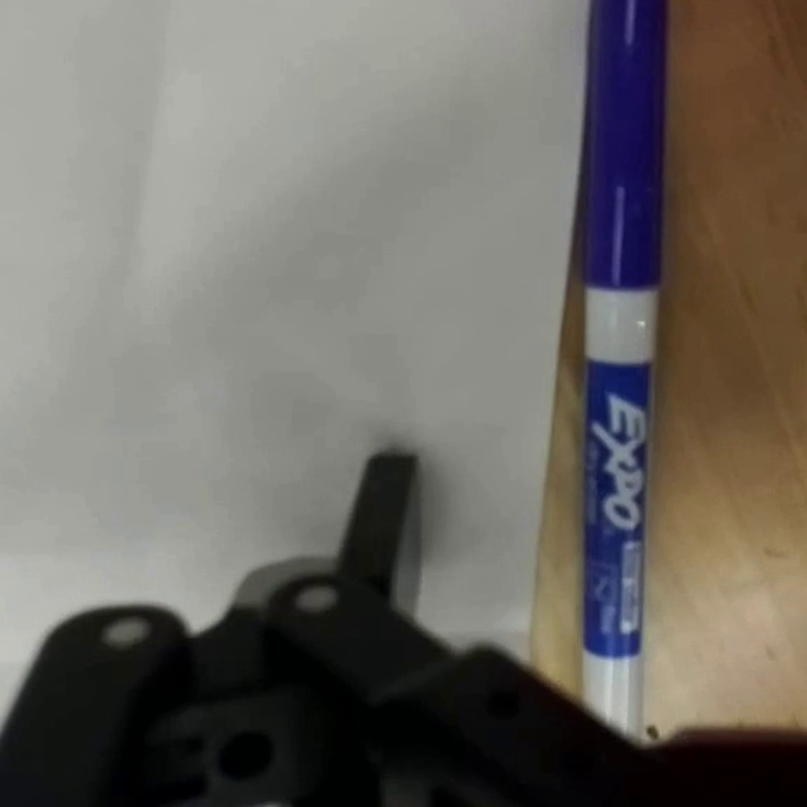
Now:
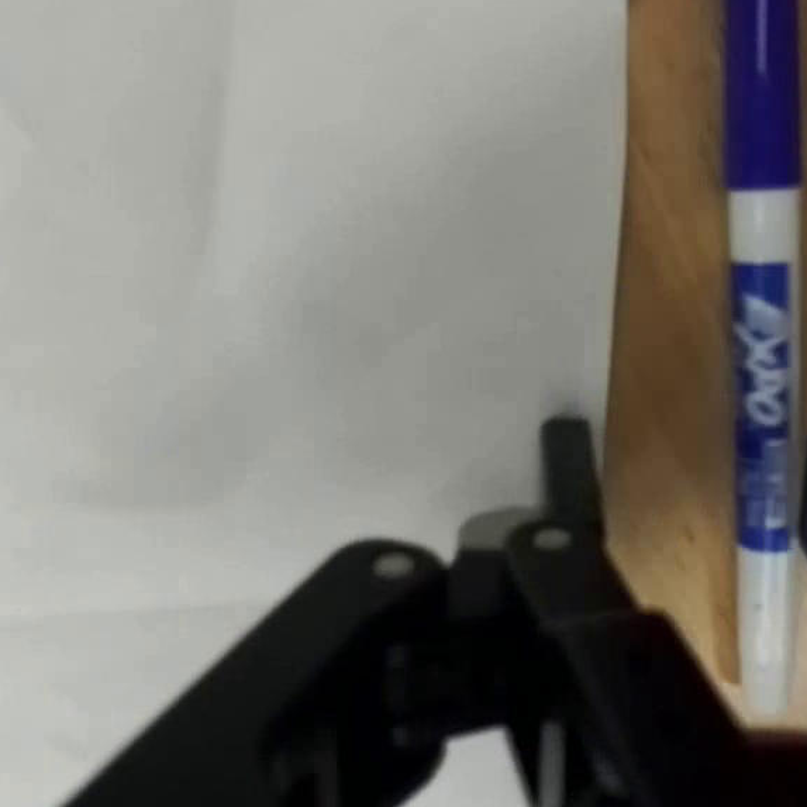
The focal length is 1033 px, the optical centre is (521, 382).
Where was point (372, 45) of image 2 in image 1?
[495, 187]
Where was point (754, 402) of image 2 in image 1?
moved
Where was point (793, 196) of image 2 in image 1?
moved
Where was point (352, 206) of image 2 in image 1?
[468, 341]
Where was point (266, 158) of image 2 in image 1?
[388, 297]
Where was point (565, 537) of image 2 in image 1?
on the gripper
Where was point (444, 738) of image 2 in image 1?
on the gripper
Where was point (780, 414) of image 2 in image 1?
moved
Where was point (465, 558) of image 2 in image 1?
on the gripper
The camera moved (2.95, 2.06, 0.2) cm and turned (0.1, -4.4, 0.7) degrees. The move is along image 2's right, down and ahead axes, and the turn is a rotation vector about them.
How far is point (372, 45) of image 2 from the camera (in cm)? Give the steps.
Match in image 1: (495, 187)
Lens distortion: small
Without the rotation = (495, 187) rotated by (-0.1, 4.4, -0.7) degrees = (572, 189)
Disparity in x = 572 - 372 = 200 px
Pixels from centre = 572 - 521 = 51 px
Depth = (focal length * move right - pixels from centre * move ahead) / disparity = (1033 * 2.95 - 51 * 0.2) / 200 = (3047.35 - 10.2) / 200 = 3037.15 / 200 = 15.2 cm
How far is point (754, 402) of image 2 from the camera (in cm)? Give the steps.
Match in image 1: it moved, so can't triangulate
Depth by eye ≈ 17.1 cm
